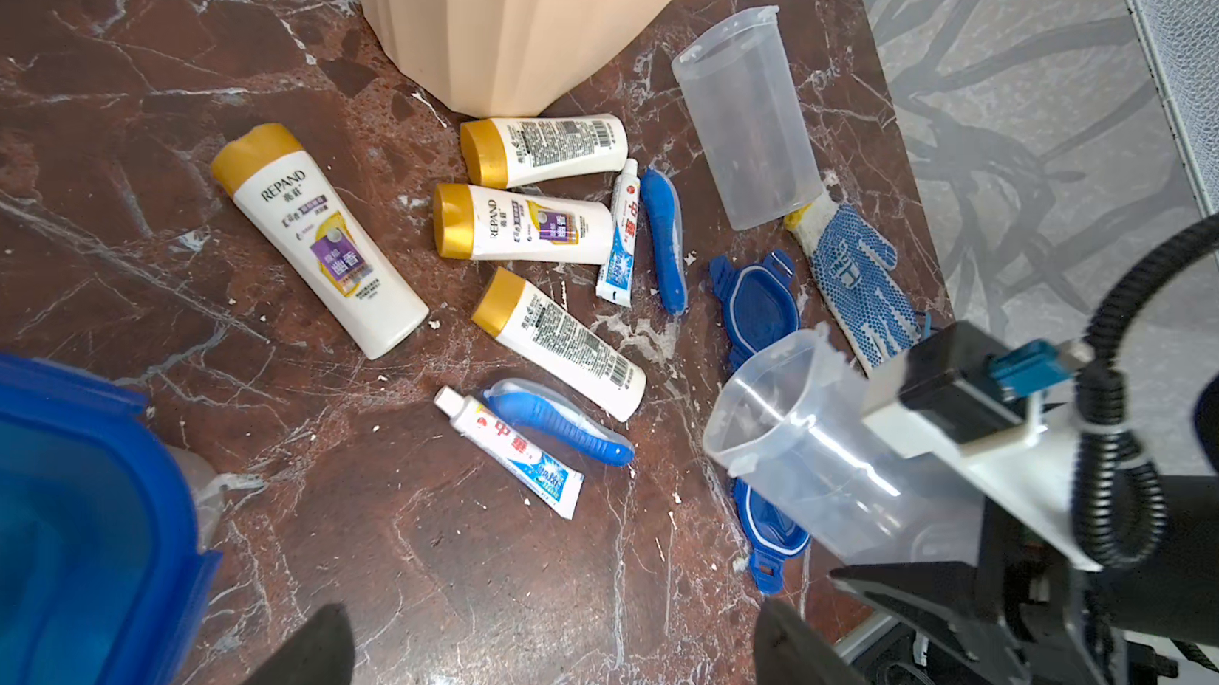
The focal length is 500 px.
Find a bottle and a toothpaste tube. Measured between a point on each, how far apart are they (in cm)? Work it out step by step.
Bottle: pixel (270, 175), depth ≈ 24.4 cm
Toothpaste tube: pixel (615, 277), depth ≈ 35.4 cm
Offset across the image ≈ 18.7 cm
Depth offset = 35.4 − 24.4 = 11.0 cm
Straight-line distance = √(offset across the image² + depth offset²) = √(18.7² + 11.0²) = 21.7 cm
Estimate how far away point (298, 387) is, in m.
0.256
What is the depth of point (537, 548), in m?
0.300
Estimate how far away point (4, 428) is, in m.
0.098
